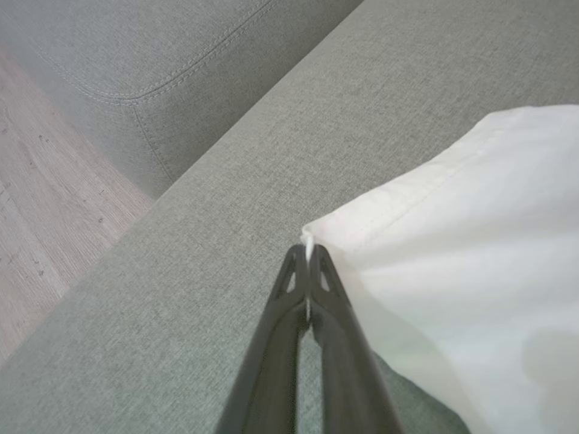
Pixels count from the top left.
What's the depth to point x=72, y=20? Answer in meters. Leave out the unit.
0.318
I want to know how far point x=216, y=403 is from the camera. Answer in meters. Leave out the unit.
0.128
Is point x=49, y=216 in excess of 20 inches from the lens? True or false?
true
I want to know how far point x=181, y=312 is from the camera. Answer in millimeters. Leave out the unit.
152
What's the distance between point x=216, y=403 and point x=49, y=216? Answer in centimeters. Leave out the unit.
76.8
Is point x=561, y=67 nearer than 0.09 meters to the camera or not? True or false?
false
